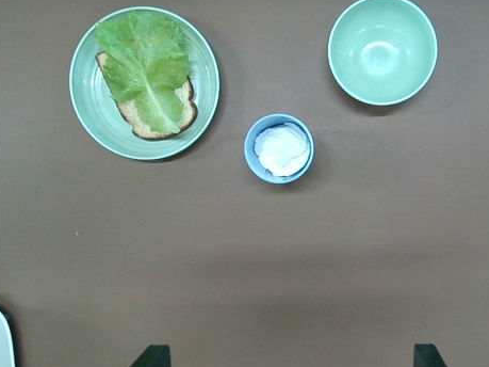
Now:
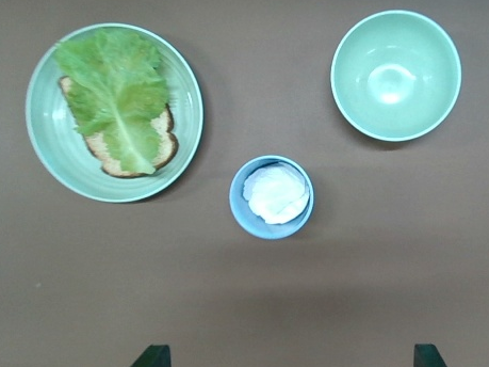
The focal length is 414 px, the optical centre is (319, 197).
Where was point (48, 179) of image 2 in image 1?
[85, 142]
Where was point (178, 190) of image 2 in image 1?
[198, 150]
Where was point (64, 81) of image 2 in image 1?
[100, 56]
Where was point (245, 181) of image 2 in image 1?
[256, 139]
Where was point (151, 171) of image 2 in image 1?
[176, 131]
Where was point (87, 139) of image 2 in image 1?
[120, 106]
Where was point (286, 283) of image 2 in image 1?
[289, 230]
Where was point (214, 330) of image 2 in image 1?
[228, 271]
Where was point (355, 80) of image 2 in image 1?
[348, 55]
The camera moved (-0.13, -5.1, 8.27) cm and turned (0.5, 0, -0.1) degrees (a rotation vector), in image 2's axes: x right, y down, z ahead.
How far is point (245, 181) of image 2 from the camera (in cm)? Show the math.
Match in image 1: (256, 139)
Lens distortion: small
Without the rotation = (256, 139) rotated by (-0.5, 0, 0.1) degrees = (256, 143)
Disparity in y = 143 − 181 = -38 px
Pixels from centre = 143 − 197 = -54 px
Depth = (focal length × move down − pixels from centre × move ahead) / disparity = (414 × (-5.1) − (-54) × 8.27) / (-38) = (-2111.4 − (-446.58)) / (-38) = -1664.82 / (-38) = 43.8 cm
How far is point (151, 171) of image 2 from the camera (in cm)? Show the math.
Match in image 1: (176, 131)
Lens distortion: small
Without the rotation = (176, 131) rotated by (-0.5, 0, 0.1) degrees = (176, 134)
Disparity in y = 134 − 171 = -37 px
Pixels from centre = 134 − 197 = -63 px
Depth = (focal length × move down − pixels from centre × move ahead) / disparity = (414 × (-5.1) − (-63) × 8.27) / (-37) = (-2111.4 − (-521.01)) / (-37) = -1590.39 / (-37) = 43.0 cm
